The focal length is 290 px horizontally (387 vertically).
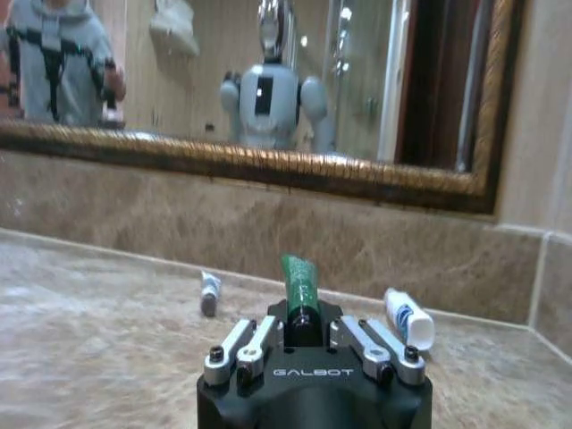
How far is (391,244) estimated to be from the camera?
1.634 ft

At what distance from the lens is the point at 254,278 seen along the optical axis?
1.768ft

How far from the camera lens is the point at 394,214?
49.3 cm

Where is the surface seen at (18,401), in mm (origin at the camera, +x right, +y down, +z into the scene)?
(-221, 110, 238)

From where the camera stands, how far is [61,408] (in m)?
0.237

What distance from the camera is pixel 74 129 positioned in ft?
1.834

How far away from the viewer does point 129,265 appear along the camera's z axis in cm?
52.3

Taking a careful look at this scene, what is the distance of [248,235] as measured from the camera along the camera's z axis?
0.536 meters

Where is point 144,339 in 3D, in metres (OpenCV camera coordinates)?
(-0.166, 0.101, 0.334)

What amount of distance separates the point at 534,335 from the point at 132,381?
56.6 centimetres

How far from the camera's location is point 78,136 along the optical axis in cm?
56.0

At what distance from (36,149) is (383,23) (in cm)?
214.2

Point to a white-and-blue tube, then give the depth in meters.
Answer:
[408, 318], 0.363 meters

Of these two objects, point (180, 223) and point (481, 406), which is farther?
point (180, 223)

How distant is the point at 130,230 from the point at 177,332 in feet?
0.959

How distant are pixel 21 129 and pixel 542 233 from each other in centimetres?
96.1

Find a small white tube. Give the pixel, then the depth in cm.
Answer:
(209,293), 40.7 cm

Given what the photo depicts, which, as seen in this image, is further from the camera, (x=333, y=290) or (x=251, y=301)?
(x=333, y=290)

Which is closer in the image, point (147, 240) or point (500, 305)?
point (500, 305)
